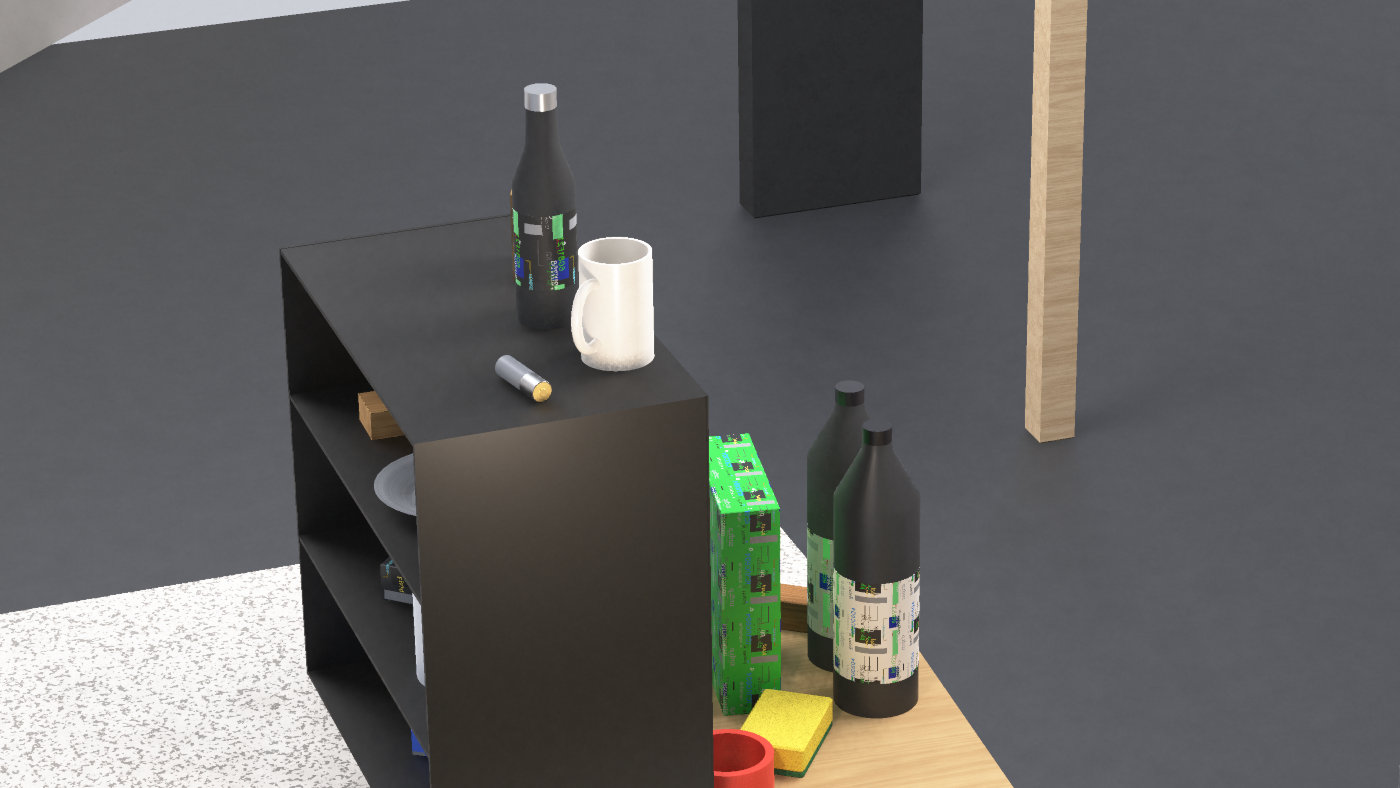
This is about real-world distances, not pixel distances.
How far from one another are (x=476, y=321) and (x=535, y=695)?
36.8cm

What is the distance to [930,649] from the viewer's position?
18.338ft

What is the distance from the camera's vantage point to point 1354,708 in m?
5.411

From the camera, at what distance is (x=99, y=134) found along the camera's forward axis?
7607mm

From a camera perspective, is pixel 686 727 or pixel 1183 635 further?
pixel 1183 635

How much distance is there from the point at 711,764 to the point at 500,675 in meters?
0.248

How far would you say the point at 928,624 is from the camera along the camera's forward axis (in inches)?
222.86

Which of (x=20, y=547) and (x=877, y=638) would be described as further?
(x=20, y=547)

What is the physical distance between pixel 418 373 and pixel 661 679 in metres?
0.366

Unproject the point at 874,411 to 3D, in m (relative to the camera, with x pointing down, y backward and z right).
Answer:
(0.029, -6.352, 0.293)

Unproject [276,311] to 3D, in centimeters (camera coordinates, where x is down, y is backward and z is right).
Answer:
(-14.8, -677.4, -75.9)

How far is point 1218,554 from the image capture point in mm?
5856

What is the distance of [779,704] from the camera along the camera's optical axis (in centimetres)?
383.6

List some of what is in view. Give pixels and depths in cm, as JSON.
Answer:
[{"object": "sponge", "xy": [791, 728], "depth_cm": 379.2}]

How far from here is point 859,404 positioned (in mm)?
3867

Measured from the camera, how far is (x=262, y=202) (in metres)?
7.257

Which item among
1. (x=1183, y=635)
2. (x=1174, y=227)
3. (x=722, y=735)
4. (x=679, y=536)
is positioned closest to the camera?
(x=679, y=536)

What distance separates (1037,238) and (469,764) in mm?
2771
